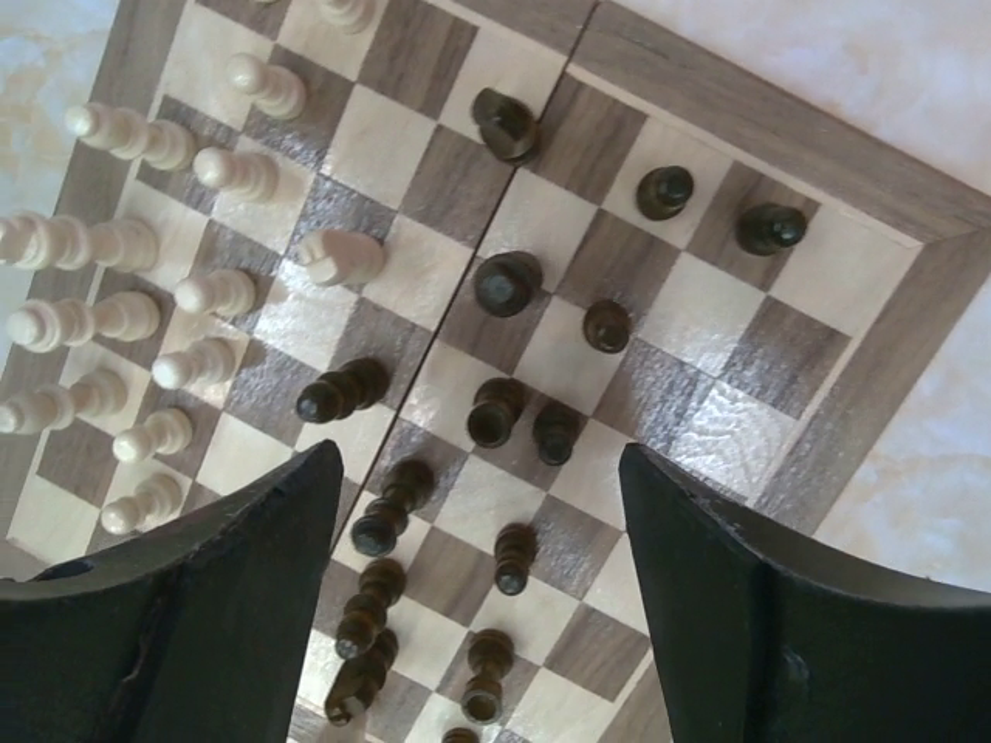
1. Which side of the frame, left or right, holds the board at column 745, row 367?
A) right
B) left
A
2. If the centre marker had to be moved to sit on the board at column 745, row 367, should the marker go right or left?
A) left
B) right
B
